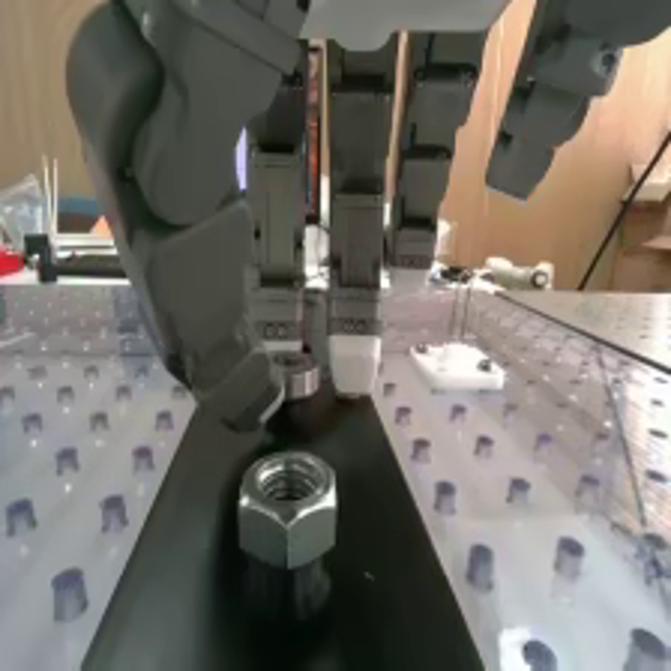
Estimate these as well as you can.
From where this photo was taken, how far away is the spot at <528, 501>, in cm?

12.2 cm

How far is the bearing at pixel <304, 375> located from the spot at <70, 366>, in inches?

5.5 in

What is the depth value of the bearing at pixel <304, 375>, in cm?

13.8 cm

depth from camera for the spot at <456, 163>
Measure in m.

2.535 m

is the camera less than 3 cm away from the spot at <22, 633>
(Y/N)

N

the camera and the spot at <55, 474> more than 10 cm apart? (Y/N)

Y

